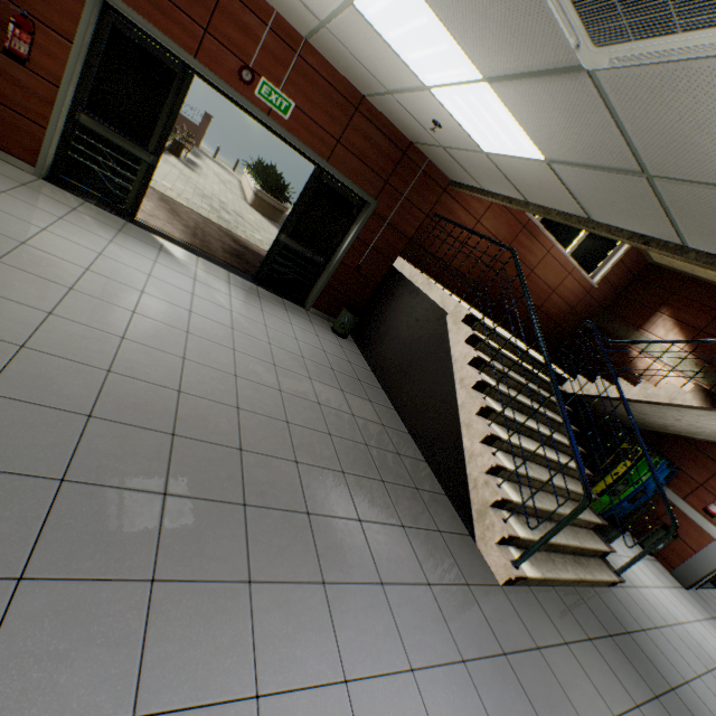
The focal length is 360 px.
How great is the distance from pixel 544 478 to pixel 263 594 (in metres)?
3.71

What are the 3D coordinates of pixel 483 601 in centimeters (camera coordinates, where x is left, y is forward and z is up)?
(-106, 301, -205)

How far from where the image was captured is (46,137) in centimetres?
439

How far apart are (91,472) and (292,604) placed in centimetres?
134

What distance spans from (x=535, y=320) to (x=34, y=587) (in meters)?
4.50

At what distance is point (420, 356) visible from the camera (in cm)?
545

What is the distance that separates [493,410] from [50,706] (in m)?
4.05

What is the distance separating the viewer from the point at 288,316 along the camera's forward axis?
5.88 m

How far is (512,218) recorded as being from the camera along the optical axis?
7.06m

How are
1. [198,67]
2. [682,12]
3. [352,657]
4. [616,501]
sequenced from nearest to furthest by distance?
[682,12]
[352,657]
[198,67]
[616,501]

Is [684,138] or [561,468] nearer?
[684,138]

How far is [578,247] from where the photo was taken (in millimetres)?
8219

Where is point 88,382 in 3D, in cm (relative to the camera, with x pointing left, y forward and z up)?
(184, 245, -16)

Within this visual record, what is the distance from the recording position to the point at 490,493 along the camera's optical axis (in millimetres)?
3713

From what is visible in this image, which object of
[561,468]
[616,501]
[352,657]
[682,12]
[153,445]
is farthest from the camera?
[616,501]

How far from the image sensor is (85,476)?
1.94 m

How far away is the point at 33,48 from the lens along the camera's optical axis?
3988 mm

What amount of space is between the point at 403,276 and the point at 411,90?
3004mm

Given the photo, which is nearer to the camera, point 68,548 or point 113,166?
point 68,548

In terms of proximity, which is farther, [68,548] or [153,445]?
[153,445]

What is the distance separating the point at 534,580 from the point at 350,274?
5205 millimetres

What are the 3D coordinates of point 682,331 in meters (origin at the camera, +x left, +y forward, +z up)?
(-7.16, 7.89, 0.58)

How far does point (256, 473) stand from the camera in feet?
8.77
